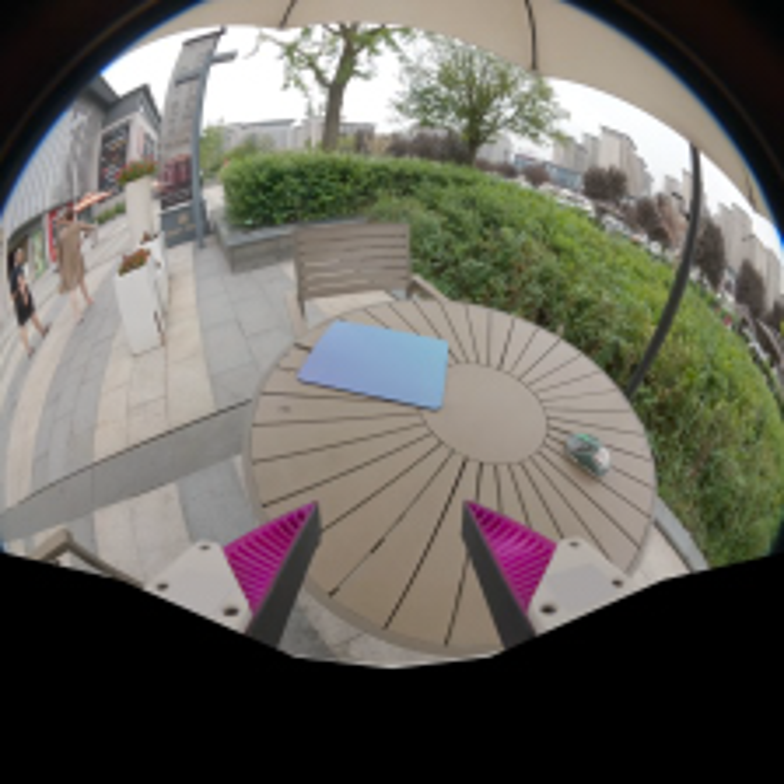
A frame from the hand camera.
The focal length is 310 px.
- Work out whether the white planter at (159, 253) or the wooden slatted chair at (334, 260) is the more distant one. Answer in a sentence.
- Of the white planter at (159, 253) and the wooden slatted chair at (334, 260), the one farther from the camera is the white planter.
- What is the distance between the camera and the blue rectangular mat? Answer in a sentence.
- The distance between the camera and the blue rectangular mat comes out to 58.3 centimetres.
